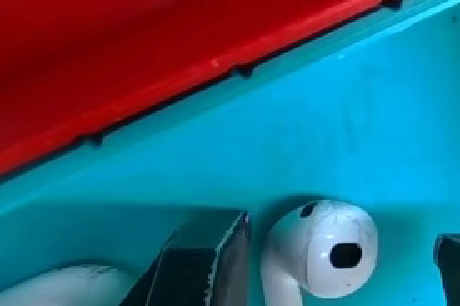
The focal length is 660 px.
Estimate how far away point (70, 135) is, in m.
0.066
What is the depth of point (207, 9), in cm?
8.0
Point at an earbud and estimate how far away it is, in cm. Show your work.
Location: (319, 253)
Endpoints: (266, 239), (338, 297)
Size in the image = √((338 − 266)² + (297 − 239)²) = 92 px
Actual size ≈ 1.4 cm
Distance = focal length × actual size ÷ size in the image = 660 × 1.4 ÷ 92 = 10.0 cm
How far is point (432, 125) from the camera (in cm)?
10.2
